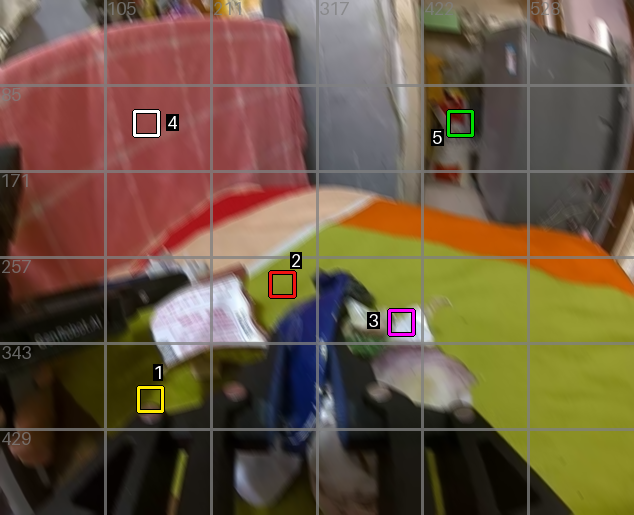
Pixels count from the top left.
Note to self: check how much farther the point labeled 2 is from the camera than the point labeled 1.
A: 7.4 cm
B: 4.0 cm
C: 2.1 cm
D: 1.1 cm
A
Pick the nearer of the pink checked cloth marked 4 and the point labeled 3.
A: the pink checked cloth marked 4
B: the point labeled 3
B
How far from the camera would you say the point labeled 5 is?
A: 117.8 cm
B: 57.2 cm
A
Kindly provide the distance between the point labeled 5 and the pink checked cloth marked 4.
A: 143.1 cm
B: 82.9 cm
A
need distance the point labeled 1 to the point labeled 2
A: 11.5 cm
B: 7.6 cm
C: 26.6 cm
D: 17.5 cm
A
